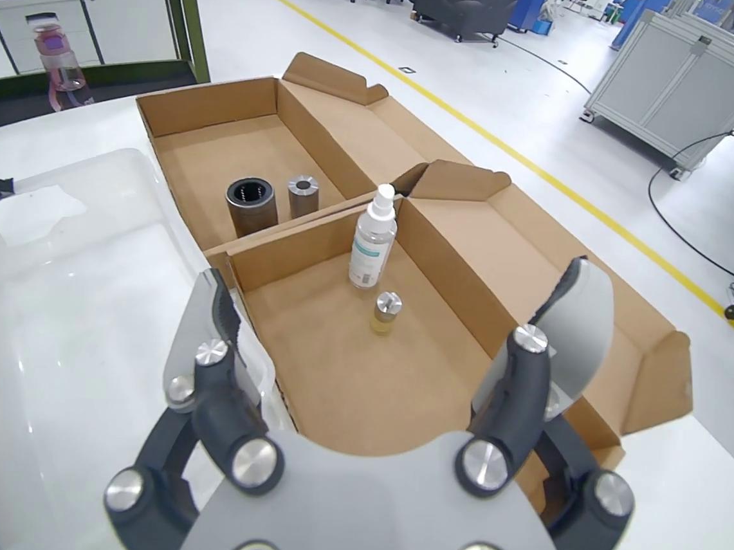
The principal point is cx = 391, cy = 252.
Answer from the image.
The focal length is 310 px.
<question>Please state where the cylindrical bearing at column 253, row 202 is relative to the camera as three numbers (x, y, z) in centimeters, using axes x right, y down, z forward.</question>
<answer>(-14.5, -5.5, 33.3)</answer>
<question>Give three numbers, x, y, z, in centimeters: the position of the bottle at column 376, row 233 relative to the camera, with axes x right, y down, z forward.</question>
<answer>(-1.0, -1.9, 29.7)</answer>
